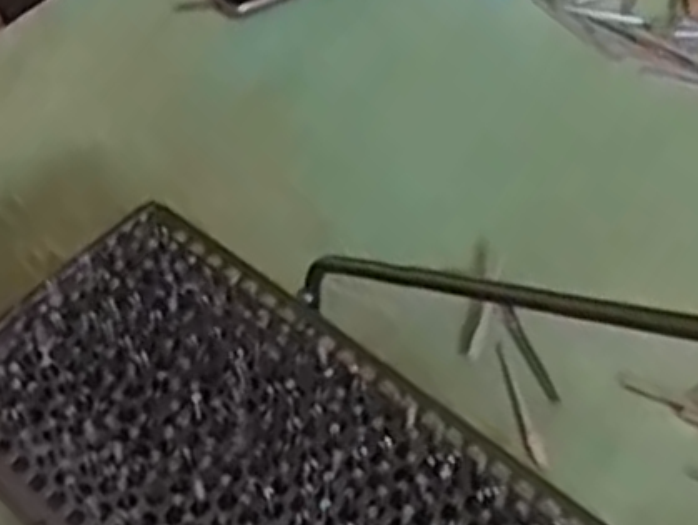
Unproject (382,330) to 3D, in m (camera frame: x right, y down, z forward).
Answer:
(0.017, 0.035, 0.549)

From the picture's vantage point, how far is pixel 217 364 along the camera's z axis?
1.490ft

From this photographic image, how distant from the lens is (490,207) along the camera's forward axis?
1.925 ft

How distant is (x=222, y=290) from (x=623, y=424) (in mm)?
202

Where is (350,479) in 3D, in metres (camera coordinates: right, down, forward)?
(0.001, 0.084, 0.419)

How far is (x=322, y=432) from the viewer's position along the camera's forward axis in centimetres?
43.2

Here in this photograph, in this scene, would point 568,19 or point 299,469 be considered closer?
point 299,469

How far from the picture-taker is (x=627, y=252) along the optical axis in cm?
57.6

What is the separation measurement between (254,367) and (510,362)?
0.146 meters

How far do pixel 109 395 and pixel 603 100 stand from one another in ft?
1.134

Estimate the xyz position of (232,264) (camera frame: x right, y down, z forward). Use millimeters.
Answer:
(-55, 1, 499)

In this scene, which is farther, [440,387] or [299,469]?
[440,387]

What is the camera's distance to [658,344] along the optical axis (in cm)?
52.8

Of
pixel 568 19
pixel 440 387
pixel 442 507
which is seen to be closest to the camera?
pixel 442 507

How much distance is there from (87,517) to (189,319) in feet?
0.305

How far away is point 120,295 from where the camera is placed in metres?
0.476

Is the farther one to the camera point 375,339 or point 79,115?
point 79,115

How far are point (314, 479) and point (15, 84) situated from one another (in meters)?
0.369

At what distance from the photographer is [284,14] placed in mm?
692

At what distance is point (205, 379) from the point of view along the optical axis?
1.480 ft

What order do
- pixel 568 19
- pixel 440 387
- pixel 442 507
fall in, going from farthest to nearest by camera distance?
pixel 568 19
pixel 440 387
pixel 442 507

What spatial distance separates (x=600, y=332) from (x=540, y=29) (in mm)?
234

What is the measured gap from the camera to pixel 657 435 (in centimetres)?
50.7
